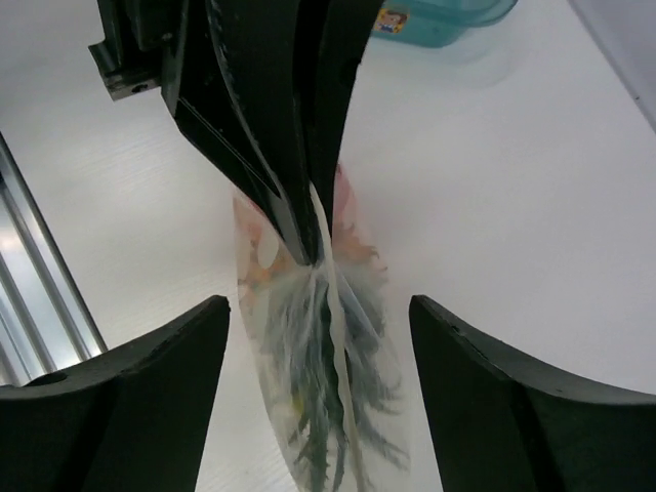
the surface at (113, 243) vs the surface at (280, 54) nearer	surface at (280, 54)
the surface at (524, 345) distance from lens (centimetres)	44
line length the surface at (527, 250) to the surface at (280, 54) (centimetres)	44
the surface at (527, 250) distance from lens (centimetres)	46
